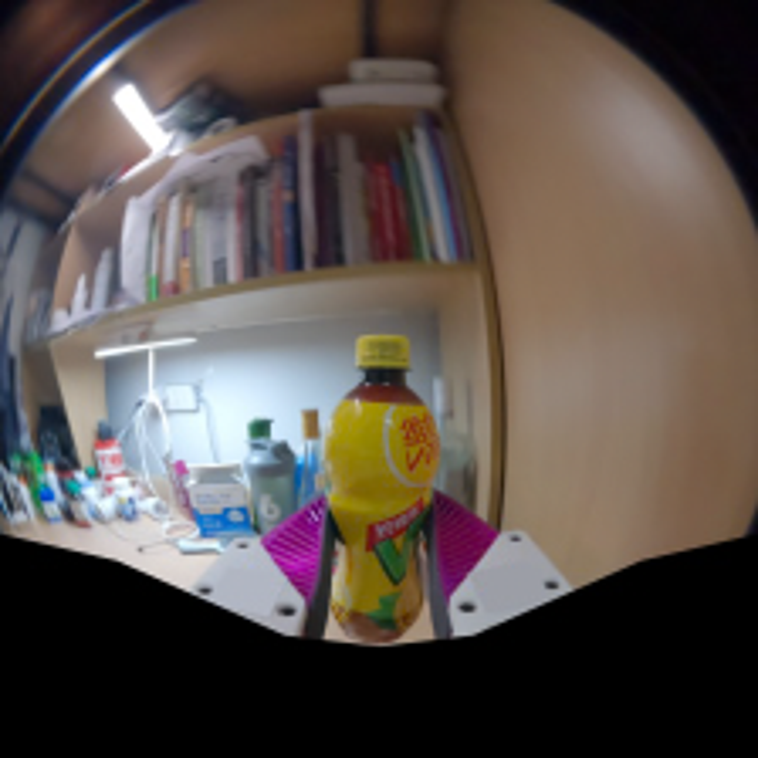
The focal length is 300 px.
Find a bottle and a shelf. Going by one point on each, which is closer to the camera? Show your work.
Bottle: at (380, 509), depth ≈ 10.1 cm
Shelf: at (272, 299), depth ≈ 43.5 cm
Depths: 10.1 < 43.5
Closer to the camera: bottle
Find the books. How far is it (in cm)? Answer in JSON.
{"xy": [323, 211], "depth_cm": 38.9}
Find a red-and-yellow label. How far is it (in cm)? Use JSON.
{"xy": [387, 444], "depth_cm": 9.9}
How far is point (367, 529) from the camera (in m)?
0.101
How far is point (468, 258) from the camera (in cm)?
38.9
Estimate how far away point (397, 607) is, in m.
0.102
